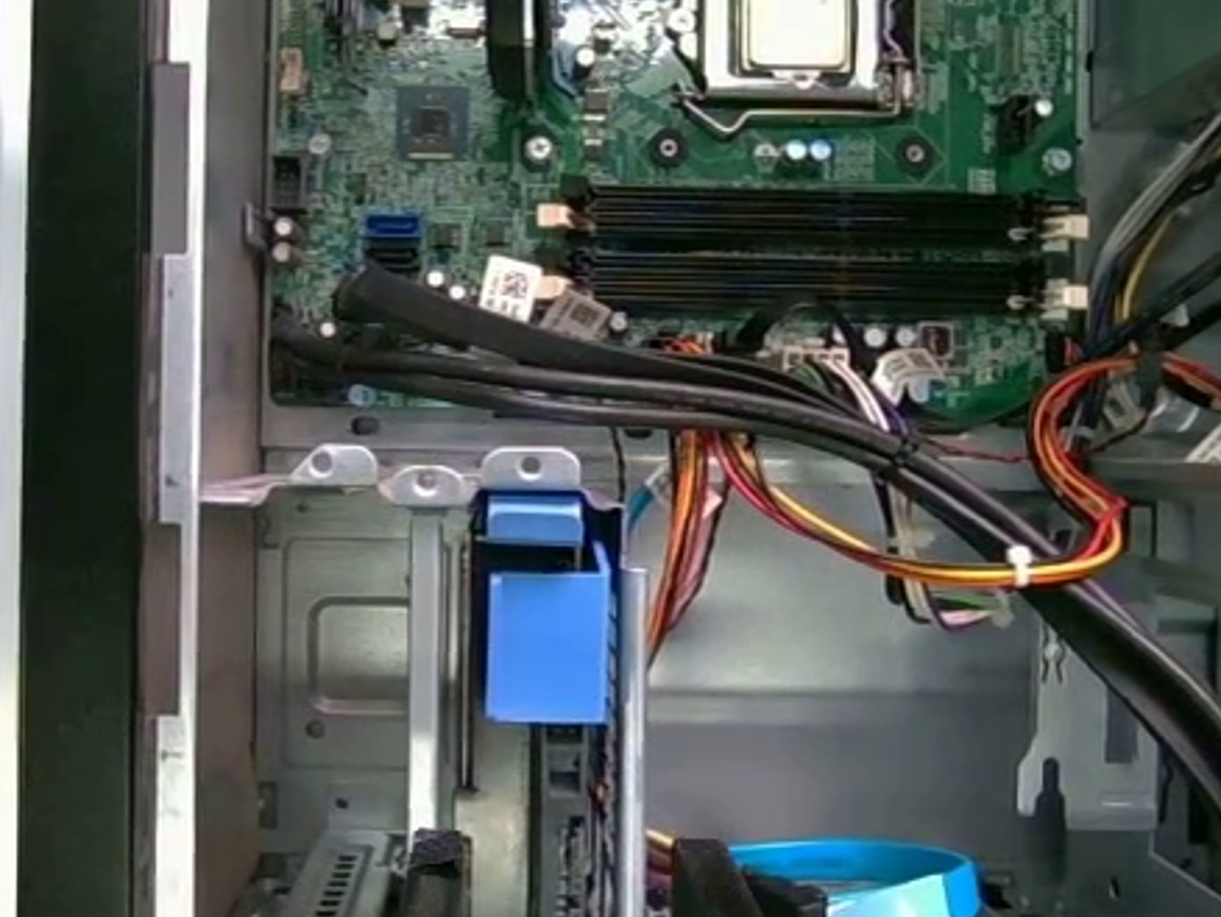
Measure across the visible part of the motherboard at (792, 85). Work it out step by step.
Actual span ≈ 24.3 cm
Endpoints: (275, 82), (1078, 88)
Span in the image = √((1078 − 275)² + (88 − 82)²) = 803 px
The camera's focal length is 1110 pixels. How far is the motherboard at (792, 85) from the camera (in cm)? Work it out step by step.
Depth = focal length × actual span / span in the image = 1110 × 24.3 / 803 = 33.6 cm
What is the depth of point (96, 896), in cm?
17.4
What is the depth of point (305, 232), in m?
0.330
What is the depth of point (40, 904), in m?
0.174
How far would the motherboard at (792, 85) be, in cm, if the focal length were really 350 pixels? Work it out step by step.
Depth = focal length × actual span / span in the image = 350 × 24.3 / 803 = 10.6 cm
